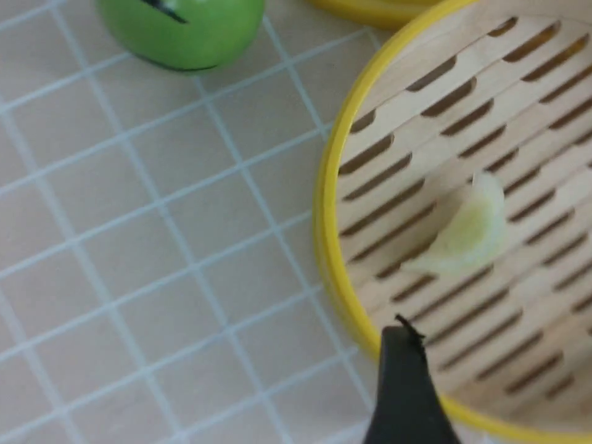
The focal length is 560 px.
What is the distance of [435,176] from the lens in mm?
265

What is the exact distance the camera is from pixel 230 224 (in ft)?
0.934

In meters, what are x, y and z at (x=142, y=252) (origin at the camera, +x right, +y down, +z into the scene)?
(-0.077, 0.015, 0.281)

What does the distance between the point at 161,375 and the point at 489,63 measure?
21.9 cm

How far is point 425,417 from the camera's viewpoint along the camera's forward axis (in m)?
0.085

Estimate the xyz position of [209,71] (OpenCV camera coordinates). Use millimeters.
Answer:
(-44, -77, 287)

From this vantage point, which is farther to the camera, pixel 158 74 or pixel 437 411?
pixel 158 74

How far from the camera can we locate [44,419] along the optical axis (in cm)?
27.5

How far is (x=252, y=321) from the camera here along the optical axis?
0.283 m

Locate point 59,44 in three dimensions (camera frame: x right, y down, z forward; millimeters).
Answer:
(-118, -88, 282)

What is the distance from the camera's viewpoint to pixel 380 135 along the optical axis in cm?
26.1

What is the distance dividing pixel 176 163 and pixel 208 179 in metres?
0.018

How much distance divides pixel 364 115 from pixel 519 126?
0.074 metres

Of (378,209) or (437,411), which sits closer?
(437,411)

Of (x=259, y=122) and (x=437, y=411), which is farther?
(x=259, y=122)

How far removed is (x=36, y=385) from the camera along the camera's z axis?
0.276m

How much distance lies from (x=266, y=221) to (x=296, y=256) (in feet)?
0.080

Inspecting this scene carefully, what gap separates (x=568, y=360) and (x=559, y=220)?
0.222 feet

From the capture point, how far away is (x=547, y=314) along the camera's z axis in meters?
0.267

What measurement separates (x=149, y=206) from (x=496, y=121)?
0.174 metres

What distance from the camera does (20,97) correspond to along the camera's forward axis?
11.01 inches
